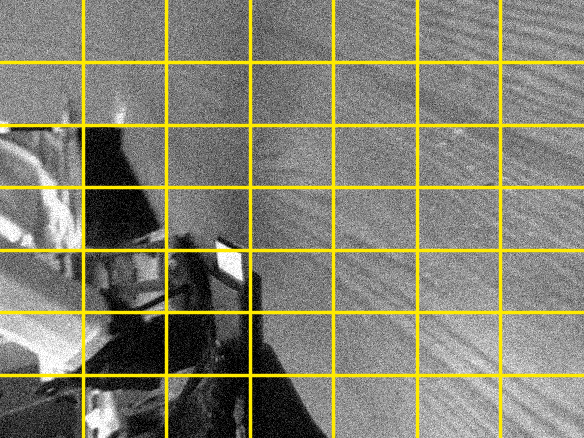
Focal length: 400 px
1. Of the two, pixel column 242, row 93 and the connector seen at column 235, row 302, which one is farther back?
I'd go with pixel column 242, row 93.
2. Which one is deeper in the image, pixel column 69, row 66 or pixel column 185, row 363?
Pixel column 69, row 66 sits farther back.
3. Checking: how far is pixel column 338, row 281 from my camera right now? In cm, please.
Its depth is about 29.6 centimetres.
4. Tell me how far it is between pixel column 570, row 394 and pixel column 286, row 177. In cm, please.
Close to 22.8 centimetres.
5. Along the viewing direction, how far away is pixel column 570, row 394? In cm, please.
Roughly 18.1 centimetres.
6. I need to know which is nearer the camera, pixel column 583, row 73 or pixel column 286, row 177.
Pixel column 583, row 73 is nearer the lens.
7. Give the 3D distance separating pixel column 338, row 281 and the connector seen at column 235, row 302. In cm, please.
Straight line: 22.5 centimetres.
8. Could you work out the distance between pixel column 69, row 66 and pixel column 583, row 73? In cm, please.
roughly 80.3 centimetres
